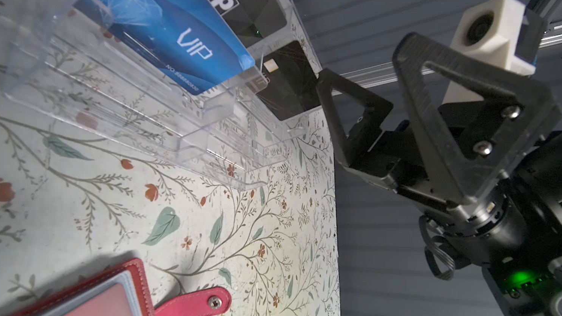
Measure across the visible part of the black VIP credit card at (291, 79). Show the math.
Real size ≈ 4.9 cm
Edge pixels: (258, 96), (312, 70)
Size in pixels = √((312 - 258)² + (96 - 70)²) = 60 px
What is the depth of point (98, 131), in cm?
14.8
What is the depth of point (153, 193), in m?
0.181
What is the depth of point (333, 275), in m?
0.620
